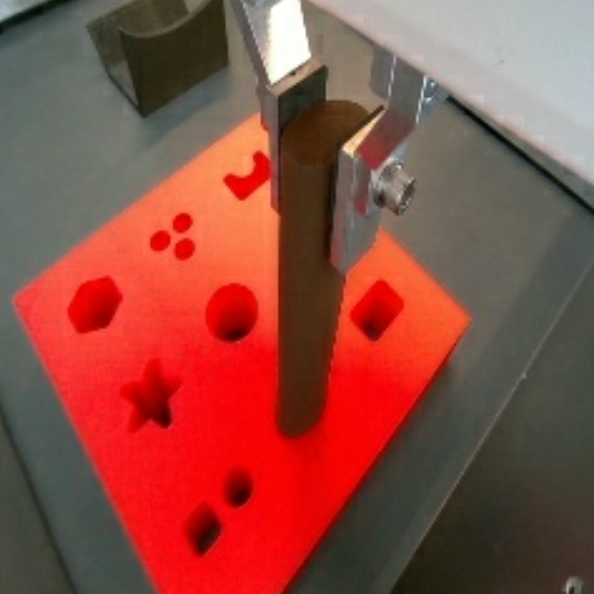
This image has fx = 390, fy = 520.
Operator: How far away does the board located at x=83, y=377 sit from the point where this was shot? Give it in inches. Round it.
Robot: 10 in
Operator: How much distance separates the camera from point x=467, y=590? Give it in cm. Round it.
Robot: 20 cm
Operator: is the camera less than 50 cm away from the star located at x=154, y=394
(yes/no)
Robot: yes
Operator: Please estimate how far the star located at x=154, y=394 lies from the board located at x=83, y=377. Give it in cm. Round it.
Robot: 4 cm
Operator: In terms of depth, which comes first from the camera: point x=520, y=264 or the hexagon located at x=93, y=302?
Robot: the hexagon located at x=93, y=302
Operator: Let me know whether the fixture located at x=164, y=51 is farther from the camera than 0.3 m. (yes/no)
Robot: yes
